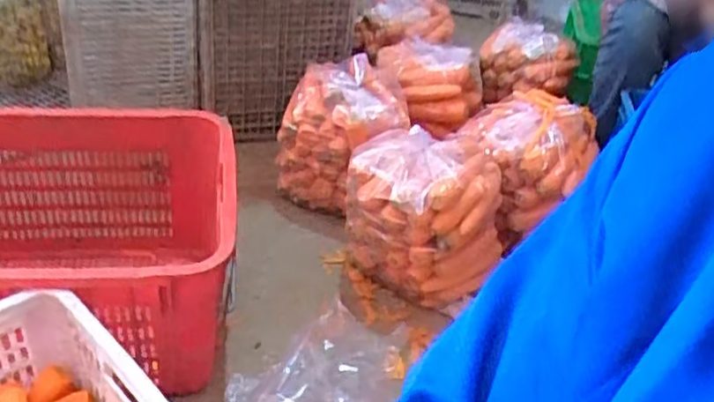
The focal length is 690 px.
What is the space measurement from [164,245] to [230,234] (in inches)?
17.21

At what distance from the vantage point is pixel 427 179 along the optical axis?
1.132m

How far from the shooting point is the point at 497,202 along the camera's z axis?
1250 millimetres

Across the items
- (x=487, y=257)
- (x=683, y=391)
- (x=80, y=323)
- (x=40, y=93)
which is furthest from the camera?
(x=40, y=93)

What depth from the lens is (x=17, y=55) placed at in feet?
6.918

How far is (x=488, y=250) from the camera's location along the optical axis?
1.284 metres

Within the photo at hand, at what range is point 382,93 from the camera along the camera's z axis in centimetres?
147.3

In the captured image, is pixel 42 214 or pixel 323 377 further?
pixel 42 214

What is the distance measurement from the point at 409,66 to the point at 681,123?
1.339m

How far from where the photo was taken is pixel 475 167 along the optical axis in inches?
47.62

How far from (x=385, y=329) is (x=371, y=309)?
0.161ft

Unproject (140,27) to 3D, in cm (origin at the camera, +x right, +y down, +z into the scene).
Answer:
(-68.5, -54.8, 217.2)

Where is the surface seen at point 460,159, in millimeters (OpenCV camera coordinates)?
(182, -73, 1205)

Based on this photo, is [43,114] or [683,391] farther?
[43,114]

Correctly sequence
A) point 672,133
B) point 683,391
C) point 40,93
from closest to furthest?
point 683,391
point 672,133
point 40,93

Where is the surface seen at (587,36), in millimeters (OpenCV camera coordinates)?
(585, -417, 1742)

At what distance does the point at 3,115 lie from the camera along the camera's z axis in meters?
1.346

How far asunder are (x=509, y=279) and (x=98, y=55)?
70.98 inches

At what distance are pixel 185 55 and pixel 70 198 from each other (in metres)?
0.871

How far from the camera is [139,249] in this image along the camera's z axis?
1406 millimetres

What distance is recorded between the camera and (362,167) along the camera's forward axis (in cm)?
116.5

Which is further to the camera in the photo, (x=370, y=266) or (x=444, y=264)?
(x=370, y=266)

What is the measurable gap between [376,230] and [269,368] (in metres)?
0.306
